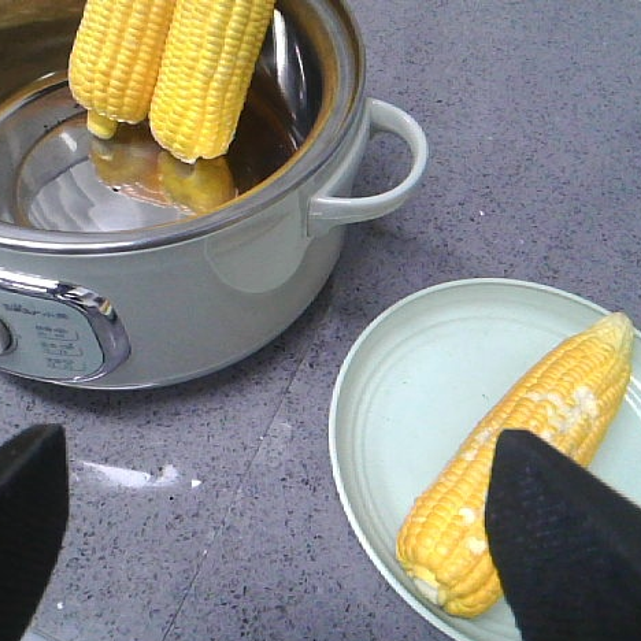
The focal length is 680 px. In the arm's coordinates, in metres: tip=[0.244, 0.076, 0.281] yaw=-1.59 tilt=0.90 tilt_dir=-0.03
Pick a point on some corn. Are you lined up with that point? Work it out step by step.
Corn: at (217, 34)
Where the gripper would land, going straight down: (266, 616)
Gap right in the picture ≈ -0.033 m
Gap up in the picture ≈ 0.249 m
Picture right, in the arm's axes = (cos(yaw), sin(yaw)) = (cos(-1.59), sin(-1.59)) = (-0.019, -1.000)
Picture up, in the arm's axes = (-sin(yaw), cos(yaw)) = (1.000, -0.019)
Move = gap right × picture right + gap up × picture up = -0.033 × (-0.019, -1.000) + 0.249 × (1.000, -0.019) = (0.250, 0.028) m
New position = tip + move = (0.244, 0.076) + (0.250, 0.028) = (0.494, 0.104) m
Length of the move = √(0.250² + 0.028²) = 0.252 m
Lined up (within 0.02 m)? 0.252 ≥ 0.02, so no
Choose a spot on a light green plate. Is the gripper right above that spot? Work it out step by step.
Light green plate: at (432, 363)
Where the gripper would land, going straight down: (266, 616)
Gap right in the picture ≈ 0.090 m
Gap up in the picture ≈ 0.129 m
Picture right, in the arm's axes = (cos(yaw), sin(yaw)) = (cos(-1.59), sin(-1.59)) = (-0.019, -1.000)
Picture up, in the arm's axes = (-sin(yaw), cos(yaw)) = (1.000, -0.019)
Move = gap right × picture right + gap up × picture up = 0.090 × (-0.019, -1.000) + 0.129 × (1.000, -0.019) = (0.127, -0.092) m
New position = tip + move = (0.244, 0.076) + (0.127, -0.092) = (0.371, -0.016) m
Length of the move = √(0.127² + (-0.092)²) = 0.157 m
Lined up (within 0.02 m)? 0.157 ≥ 0.02, so no
